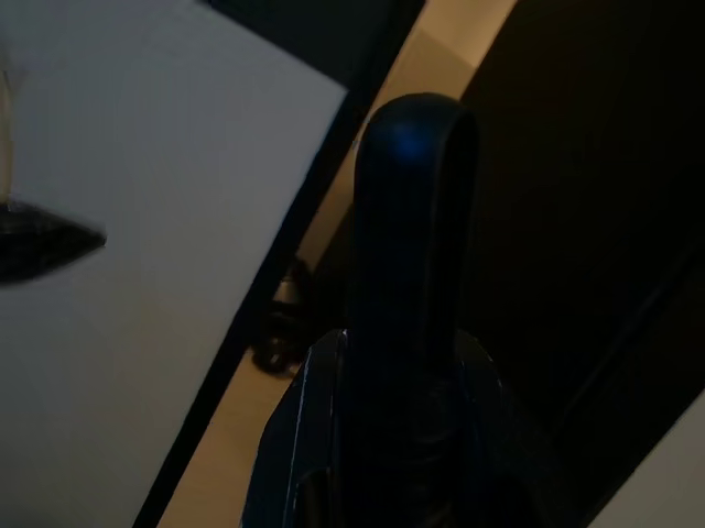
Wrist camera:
Input: So how far away from us is point (277,95) in this picture? (in cm) Just the number.
Output: 54
Input: camera to point (300,68) distance pls
(in cm) Just the number.
Output: 54
Input: In this image, is point (261,282) over 40 cm away from the camera? (Y/N)
Output: Y.
Input: Identify whichever of point (286,255) and point (201,23) lies farther from the camera.
Output: point (286,255)
Input: What depth would a depth sensor at the camera report for point (315,184)? (in cm) Just the number.
Output: 60
Input: How far into the scene is point (332,92), counting from the camera? (in cm) Just the number.
Output: 56
